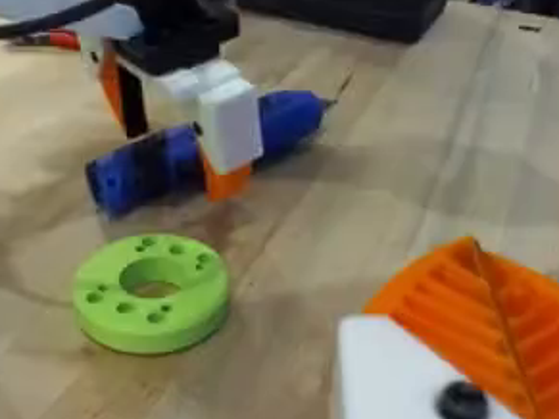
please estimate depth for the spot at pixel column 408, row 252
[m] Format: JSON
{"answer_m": 0.468}

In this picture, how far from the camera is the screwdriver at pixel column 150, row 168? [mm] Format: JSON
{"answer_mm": 491}

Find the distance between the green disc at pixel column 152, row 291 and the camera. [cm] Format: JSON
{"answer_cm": 41.9}

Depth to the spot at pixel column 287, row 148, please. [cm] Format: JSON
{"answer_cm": 57.9}

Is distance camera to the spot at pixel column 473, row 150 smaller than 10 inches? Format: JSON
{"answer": false}

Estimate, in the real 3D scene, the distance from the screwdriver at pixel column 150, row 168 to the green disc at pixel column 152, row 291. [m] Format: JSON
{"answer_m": 0.106}

